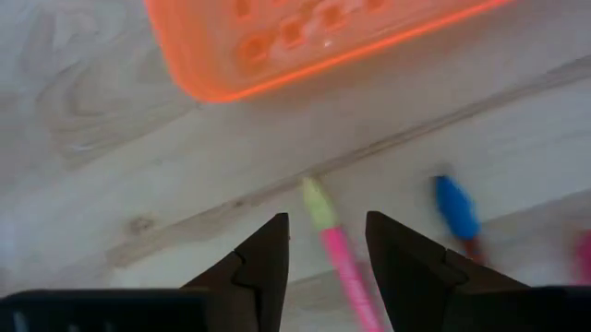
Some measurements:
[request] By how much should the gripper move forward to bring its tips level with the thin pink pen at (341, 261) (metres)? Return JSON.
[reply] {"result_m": 0.021}
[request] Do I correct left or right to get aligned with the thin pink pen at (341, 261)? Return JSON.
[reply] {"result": "right"}
